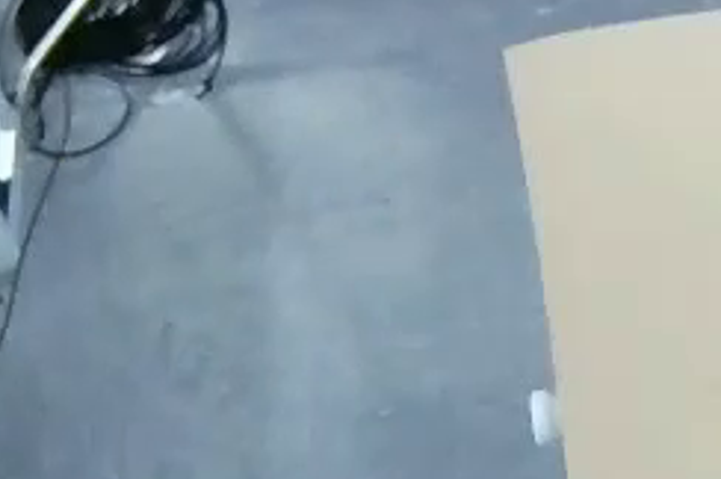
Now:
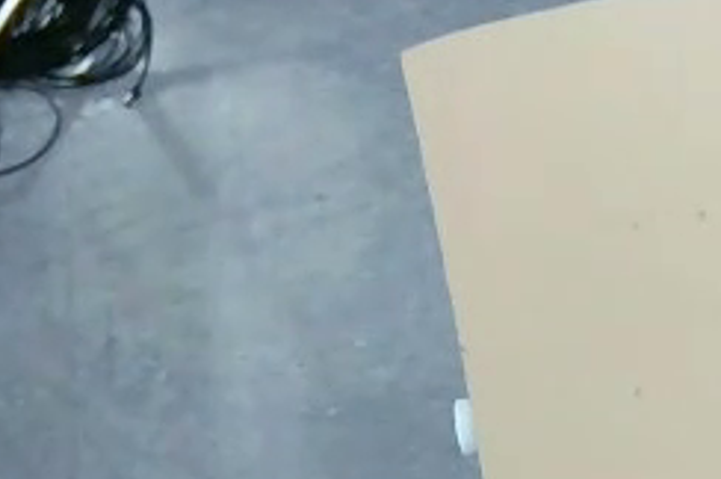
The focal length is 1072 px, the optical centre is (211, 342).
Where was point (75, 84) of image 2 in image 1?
[147, 73]
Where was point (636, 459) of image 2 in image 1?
[711, 451]
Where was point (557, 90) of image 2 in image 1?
[651, 97]
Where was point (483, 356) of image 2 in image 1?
[570, 344]
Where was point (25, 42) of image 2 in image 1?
[100, 28]
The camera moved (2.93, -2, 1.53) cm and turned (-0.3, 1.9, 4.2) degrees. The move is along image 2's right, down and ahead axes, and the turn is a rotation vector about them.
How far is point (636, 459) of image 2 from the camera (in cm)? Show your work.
Match in image 1: (711, 451)
Lens distortion: too large to triangulate
Estimated depth: about 44.9 cm
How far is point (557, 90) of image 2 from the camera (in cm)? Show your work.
Match in image 1: (651, 97)
Lens distortion: too large to triangulate
Estimated depth: about 53.1 cm
